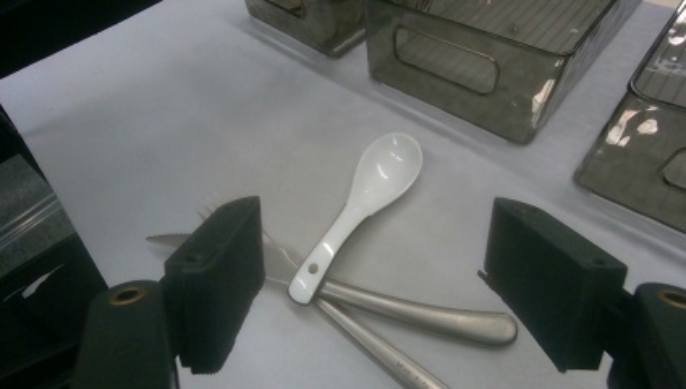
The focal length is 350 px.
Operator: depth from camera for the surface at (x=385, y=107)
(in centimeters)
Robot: 29.7 cm, roughly.
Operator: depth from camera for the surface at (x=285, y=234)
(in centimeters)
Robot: 24.1 cm, roughly.
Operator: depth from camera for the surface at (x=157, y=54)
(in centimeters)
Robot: 38.8 cm, roughly.
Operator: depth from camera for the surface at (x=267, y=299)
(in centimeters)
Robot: 21.6 cm, roughly.
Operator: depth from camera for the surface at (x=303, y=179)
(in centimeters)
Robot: 26.5 cm, roughly.
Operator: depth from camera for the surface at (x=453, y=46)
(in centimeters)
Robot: 23.4 cm, roughly.
